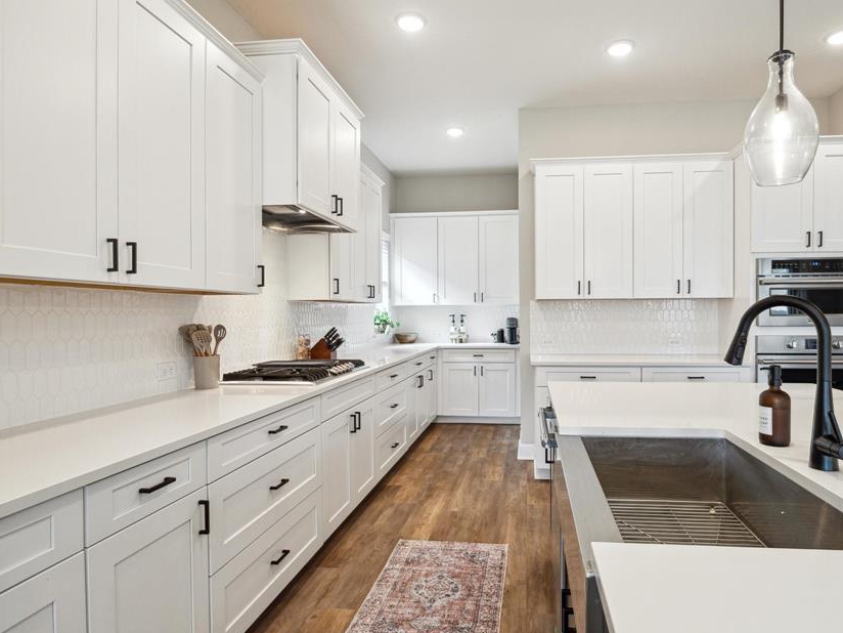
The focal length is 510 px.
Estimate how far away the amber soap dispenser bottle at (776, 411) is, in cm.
131.0
